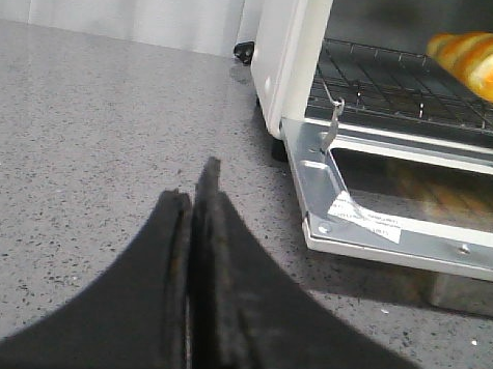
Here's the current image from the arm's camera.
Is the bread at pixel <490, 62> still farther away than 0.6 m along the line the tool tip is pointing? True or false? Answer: False
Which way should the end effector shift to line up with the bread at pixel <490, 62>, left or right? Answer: Right
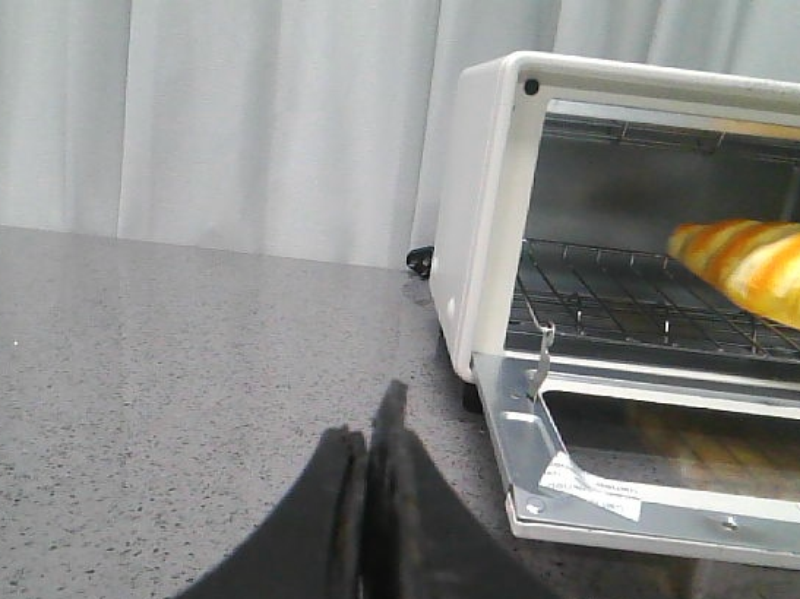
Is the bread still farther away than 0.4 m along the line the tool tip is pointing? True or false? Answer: False
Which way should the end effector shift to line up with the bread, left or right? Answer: Right
